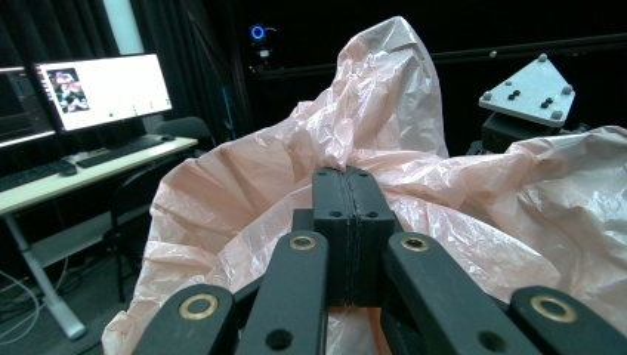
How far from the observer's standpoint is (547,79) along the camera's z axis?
0.23 m

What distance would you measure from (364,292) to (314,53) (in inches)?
60.76

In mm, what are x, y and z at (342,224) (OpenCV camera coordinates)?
(8, 12, 84)

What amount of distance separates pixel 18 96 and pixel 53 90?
0.16 metres

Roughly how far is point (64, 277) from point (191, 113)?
147.4cm

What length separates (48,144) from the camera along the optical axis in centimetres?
181.5

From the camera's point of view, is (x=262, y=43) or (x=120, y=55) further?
(x=120, y=55)

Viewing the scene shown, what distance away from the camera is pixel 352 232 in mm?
85

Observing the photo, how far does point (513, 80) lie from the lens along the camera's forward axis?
9.26 inches

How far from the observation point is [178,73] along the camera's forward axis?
2.58 m

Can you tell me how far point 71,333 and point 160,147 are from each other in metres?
1.02

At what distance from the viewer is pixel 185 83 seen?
8.694ft

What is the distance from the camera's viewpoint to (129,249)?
1.45 metres

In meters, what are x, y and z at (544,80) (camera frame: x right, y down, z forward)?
(0.165, -0.070, 0.227)

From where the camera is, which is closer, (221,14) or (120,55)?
(221,14)

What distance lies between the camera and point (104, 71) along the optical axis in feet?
5.95

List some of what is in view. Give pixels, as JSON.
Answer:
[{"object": "pink bag", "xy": [385, 111]}]
